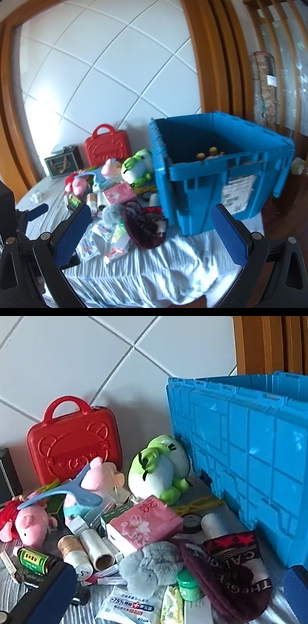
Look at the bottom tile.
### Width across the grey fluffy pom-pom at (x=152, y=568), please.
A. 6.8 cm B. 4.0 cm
A

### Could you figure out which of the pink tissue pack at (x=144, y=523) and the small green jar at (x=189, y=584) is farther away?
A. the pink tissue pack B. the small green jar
A

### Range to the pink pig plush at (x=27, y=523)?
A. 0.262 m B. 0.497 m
B

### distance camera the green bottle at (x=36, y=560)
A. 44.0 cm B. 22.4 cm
A

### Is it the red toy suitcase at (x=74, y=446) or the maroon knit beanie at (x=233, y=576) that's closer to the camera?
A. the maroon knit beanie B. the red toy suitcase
A

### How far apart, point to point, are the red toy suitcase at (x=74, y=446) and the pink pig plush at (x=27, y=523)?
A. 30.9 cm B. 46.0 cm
A

